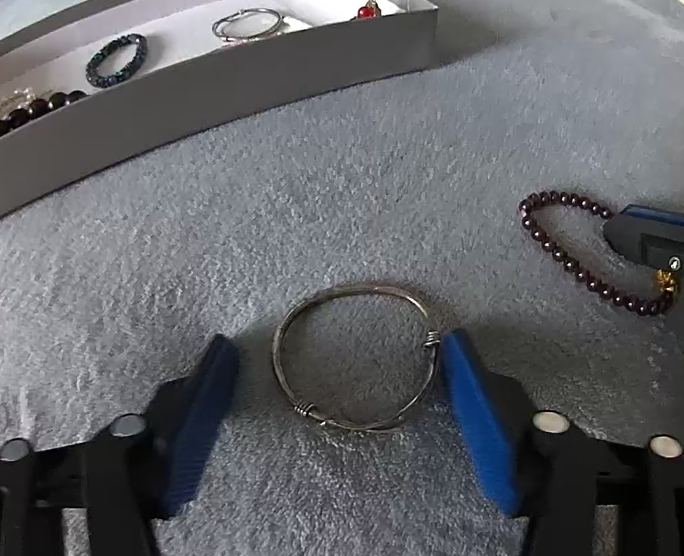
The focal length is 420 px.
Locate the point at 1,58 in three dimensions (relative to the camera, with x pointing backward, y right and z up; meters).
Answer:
(-0.209, -0.265, 0.160)

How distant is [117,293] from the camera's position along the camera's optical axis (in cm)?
12.6

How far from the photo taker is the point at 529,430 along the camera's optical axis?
0.073 meters

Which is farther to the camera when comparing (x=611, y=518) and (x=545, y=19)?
(x=545, y=19)

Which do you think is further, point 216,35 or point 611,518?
point 216,35

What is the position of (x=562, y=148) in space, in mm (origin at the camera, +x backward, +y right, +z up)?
(-174, 106, 60)

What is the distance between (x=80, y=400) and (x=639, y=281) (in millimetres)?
195

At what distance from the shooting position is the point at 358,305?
0.413 feet

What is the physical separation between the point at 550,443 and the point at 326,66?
0.176 meters

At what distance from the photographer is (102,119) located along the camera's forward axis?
14.0 cm

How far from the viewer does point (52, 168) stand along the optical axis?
143 millimetres

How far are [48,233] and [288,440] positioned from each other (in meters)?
0.125

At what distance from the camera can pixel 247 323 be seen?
12.2cm

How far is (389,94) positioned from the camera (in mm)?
193

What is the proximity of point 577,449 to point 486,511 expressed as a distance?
3.7cm

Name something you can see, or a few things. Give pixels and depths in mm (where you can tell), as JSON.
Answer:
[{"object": "grey bed blanket", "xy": [479, 143], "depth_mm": 173}, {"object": "shallow grey tray", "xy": [179, 109], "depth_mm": 157}, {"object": "dark blue bead bracelet", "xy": [117, 59]}, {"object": "silver wire bangle", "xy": [356, 358]}]

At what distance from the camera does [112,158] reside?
15.8 cm

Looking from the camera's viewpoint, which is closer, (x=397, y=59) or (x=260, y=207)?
(x=260, y=207)
